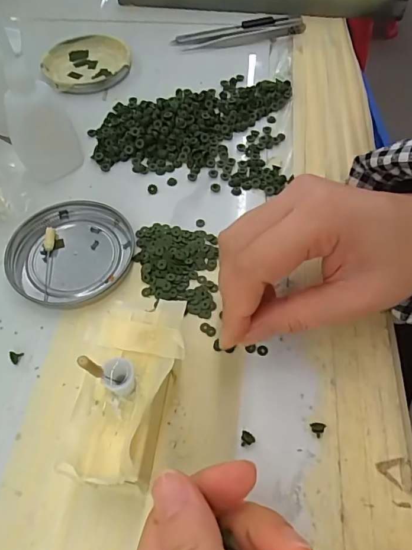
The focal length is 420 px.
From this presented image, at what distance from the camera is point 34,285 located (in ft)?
0.855

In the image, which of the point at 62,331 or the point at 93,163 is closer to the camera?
the point at 62,331

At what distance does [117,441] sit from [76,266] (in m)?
0.126

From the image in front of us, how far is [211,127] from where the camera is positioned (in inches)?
13.10

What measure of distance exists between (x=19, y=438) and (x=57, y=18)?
437mm

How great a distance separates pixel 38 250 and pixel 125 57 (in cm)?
22.2

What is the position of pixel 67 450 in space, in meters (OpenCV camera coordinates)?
(-0.058, 0.074, 0.179)

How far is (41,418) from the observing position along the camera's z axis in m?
0.220

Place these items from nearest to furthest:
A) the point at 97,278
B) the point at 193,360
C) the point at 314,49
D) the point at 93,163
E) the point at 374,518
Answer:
the point at 374,518 < the point at 193,360 < the point at 97,278 < the point at 93,163 < the point at 314,49

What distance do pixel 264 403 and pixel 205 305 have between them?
0.213 ft

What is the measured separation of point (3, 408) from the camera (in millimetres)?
223

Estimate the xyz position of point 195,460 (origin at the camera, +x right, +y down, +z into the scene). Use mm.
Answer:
(-5, 90, 207)

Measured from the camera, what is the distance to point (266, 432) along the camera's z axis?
0.707ft

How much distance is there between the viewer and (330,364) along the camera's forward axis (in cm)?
23.3

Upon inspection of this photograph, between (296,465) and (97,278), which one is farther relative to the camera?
(97,278)

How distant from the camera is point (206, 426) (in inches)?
8.52

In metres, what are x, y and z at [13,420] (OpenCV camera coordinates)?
(-0.100, 0.075, 0.219)

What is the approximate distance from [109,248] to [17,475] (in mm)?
138

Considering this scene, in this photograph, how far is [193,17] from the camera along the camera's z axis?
1.438 feet

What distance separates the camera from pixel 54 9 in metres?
0.459

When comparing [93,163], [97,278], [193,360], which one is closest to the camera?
[193,360]

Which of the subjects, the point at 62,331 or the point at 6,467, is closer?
the point at 6,467

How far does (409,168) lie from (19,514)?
0.839 feet
